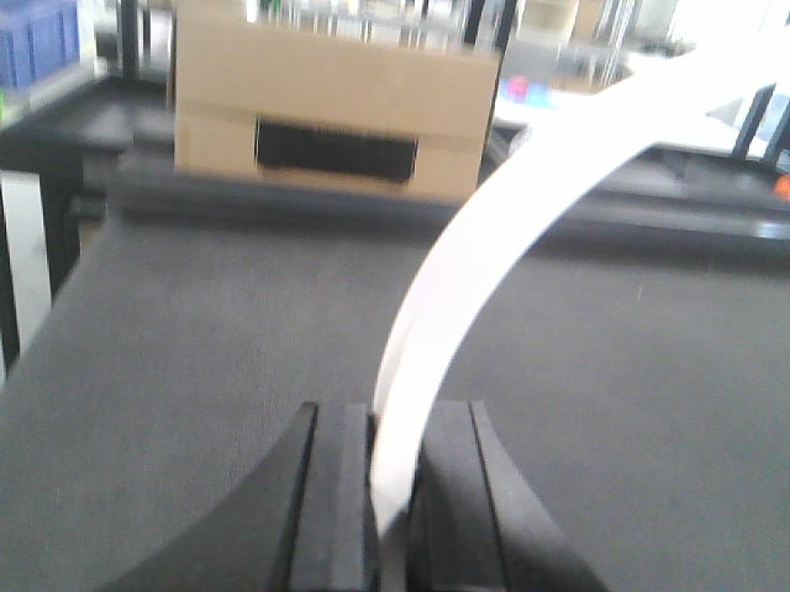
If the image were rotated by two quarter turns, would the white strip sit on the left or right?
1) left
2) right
1) left

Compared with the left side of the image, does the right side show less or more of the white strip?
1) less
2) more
2) more

